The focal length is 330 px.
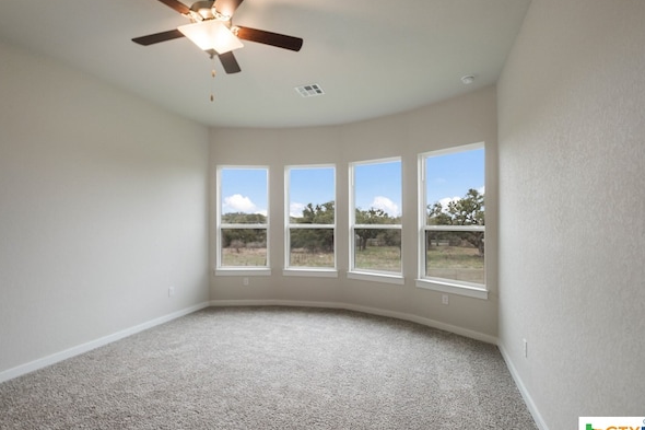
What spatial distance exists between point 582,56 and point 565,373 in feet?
5.22

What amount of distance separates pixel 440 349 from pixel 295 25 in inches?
128

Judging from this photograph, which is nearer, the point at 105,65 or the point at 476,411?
the point at 476,411

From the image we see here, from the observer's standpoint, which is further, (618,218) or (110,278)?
(110,278)

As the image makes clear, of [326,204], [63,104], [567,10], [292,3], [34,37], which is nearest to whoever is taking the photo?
[567,10]

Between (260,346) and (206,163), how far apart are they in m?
2.98

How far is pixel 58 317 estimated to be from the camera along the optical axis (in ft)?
10.4

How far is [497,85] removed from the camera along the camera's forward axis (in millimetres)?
3447

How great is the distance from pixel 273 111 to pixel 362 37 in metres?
2.00

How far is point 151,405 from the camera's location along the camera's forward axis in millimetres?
2418

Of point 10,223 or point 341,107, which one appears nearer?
point 10,223

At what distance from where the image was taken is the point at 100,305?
357 cm

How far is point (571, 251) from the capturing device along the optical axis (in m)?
1.68

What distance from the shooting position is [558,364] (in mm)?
1847

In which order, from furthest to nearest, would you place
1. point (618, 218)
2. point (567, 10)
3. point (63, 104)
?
point (63, 104)
point (567, 10)
point (618, 218)

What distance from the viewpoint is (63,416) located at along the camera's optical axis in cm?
230

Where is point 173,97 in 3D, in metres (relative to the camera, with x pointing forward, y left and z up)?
(4.02, 1.78, 1.40)

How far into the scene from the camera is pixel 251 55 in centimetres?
297

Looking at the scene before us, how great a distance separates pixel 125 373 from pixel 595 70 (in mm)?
3832

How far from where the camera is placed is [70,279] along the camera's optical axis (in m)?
3.29

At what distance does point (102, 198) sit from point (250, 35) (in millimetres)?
2554

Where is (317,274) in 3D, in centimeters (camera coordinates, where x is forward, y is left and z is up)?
(513, 7, -91)

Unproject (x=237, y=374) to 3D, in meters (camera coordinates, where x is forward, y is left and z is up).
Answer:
(2.90, 0.73, -1.38)
